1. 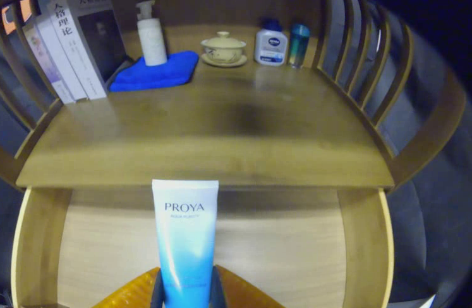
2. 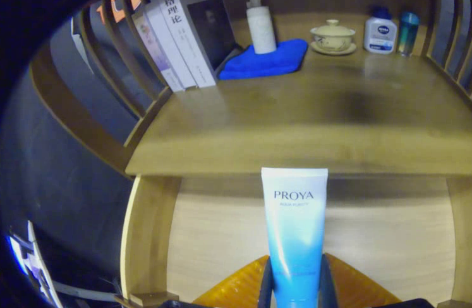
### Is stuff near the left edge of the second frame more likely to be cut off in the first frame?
yes

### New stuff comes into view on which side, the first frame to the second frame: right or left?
left

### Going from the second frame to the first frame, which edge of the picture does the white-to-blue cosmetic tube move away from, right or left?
right

